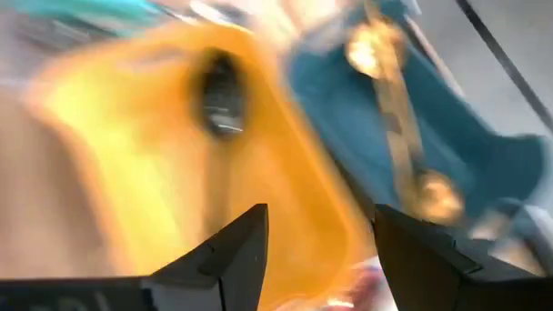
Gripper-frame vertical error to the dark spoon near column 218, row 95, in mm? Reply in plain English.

Target offset 24 millimeters up.

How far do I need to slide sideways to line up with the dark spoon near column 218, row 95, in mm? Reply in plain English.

72 millimeters left.

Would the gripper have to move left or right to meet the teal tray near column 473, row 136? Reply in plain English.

Should be right.

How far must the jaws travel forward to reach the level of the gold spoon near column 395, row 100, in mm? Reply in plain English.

203 millimeters forward.

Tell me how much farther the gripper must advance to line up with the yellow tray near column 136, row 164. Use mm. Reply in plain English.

137 millimeters.

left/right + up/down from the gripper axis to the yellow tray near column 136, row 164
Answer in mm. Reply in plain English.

Move 147 millimeters left and 33 millimeters down.

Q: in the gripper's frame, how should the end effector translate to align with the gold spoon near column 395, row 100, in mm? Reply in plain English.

Shift it 87 millimeters right and 11 millimeters up.

